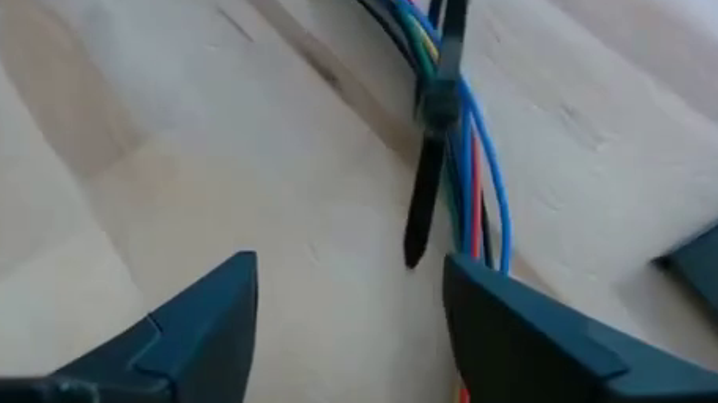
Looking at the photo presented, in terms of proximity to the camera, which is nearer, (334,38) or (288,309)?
(288,309)

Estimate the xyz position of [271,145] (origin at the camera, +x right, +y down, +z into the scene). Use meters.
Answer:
(-0.029, -0.018, 0.165)

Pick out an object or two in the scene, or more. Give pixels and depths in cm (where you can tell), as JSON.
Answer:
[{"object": "black ziptie", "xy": [433, 110], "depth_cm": 16.3}, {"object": "tabletop", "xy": [41, 172], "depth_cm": 16.0}, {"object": "cables", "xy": [441, 54]}]

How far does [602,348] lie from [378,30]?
0.14 meters

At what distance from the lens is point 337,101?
0.17 metres

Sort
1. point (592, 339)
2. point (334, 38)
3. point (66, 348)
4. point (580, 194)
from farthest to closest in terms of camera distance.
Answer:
point (334, 38) > point (580, 194) > point (66, 348) > point (592, 339)

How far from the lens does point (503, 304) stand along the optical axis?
0.270 feet

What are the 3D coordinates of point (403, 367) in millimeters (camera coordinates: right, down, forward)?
(11, 44, 138)

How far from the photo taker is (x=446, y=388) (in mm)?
137

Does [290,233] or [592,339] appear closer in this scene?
[592,339]

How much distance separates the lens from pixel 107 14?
0.19 metres

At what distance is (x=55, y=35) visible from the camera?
0.18 m

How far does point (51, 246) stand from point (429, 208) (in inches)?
4.60

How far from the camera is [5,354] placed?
136 millimetres

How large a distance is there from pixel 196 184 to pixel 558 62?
12.8 cm

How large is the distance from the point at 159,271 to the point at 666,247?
0.15 m

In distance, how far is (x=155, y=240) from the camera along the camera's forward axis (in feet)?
0.50

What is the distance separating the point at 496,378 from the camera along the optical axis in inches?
3.33
